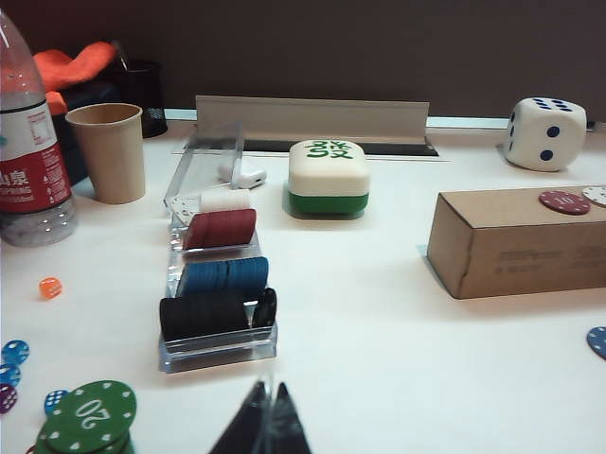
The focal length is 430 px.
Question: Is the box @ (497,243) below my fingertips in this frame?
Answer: No

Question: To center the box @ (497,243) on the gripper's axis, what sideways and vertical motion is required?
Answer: Right by 15.0 centimetres / down by 9.1 centimetres

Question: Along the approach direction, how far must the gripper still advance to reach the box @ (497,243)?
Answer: 22.0 centimetres

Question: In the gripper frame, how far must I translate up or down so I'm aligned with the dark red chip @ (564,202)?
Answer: Down by 7.4 centimetres

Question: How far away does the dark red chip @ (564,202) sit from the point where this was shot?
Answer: 35.4 centimetres

